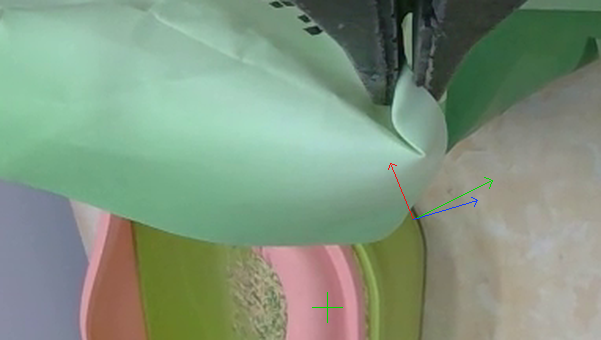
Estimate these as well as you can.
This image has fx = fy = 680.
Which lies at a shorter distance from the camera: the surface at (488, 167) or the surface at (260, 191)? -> The surface at (260, 191).
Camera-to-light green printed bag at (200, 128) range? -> 14.1 cm.
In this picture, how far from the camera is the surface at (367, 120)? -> 13.3 cm.
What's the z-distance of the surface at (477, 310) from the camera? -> 45.5 cm.
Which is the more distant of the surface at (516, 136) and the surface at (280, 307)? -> The surface at (280, 307).
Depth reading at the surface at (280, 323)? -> 63.6 cm.
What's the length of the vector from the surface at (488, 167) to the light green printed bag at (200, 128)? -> 30.0 cm.
